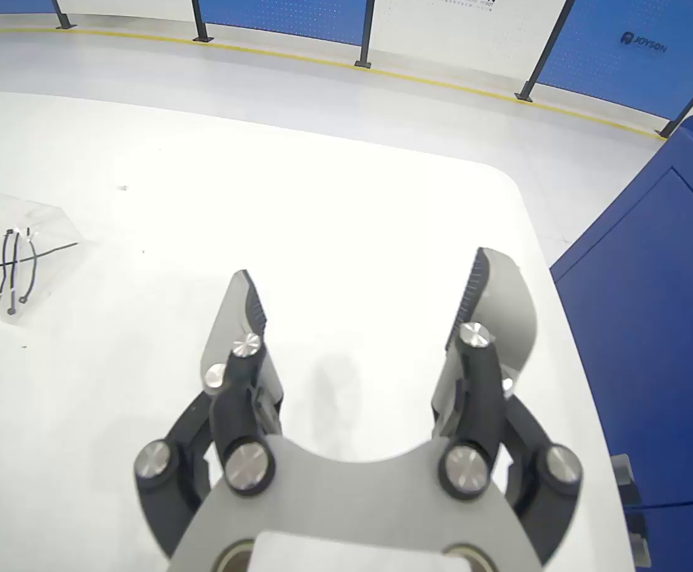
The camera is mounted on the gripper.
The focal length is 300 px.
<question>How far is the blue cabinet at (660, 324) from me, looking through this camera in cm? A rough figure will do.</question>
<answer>Around 25 cm.</answer>
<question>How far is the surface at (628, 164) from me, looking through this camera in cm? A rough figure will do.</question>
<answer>Around 190 cm.</answer>
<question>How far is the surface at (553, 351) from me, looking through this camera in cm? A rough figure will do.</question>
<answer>Around 25 cm.</answer>
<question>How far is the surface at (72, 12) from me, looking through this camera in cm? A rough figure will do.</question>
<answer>Around 230 cm.</answer>
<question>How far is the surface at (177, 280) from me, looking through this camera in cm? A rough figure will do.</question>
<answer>Around 26 cm.</answer>
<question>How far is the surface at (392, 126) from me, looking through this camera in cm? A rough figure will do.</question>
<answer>Around 186 cm.</answer>
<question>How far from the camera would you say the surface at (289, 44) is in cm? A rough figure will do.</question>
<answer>Around 234 cm.</answer>
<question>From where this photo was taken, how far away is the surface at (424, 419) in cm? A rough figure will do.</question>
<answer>Around 21 cm.</answer>
